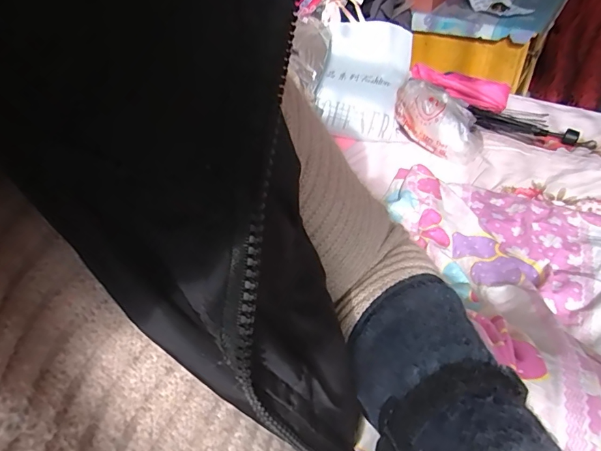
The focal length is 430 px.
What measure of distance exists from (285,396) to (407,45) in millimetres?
1027

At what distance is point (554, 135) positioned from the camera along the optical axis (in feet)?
3.33

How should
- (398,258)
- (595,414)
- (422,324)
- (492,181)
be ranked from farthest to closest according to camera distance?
(492,181) → (595,414) → (398,258) → (422,324)

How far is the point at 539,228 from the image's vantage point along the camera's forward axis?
2.494 feet

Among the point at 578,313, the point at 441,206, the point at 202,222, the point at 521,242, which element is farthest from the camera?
the point at 441,206

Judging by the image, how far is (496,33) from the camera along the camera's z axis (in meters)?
1.21

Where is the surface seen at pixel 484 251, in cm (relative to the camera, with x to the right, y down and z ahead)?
(30.9, 4.4, 71.2)

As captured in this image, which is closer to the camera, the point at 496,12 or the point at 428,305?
the point at 428,305

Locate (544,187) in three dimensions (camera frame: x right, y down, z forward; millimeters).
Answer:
(525, -82, 900)

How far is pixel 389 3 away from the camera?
3.783ft

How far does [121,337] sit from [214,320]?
0.03 m

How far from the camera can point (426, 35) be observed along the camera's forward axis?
1317 mm

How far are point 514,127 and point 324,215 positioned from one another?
988mm

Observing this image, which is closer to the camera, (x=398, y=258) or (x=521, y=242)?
(x=398, y=258)

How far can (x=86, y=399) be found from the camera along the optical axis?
135 millimetres

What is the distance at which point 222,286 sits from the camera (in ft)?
0.43

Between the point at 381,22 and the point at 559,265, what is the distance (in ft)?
2.17

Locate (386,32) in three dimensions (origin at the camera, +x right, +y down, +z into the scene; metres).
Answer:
(0.202, -0.452, 1.001)

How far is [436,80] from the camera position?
1129mm

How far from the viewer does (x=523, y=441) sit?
17.4cm

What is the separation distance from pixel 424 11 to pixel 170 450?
1.42 meters

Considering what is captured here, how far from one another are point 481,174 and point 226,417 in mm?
913

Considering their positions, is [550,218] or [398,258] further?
[550,218]
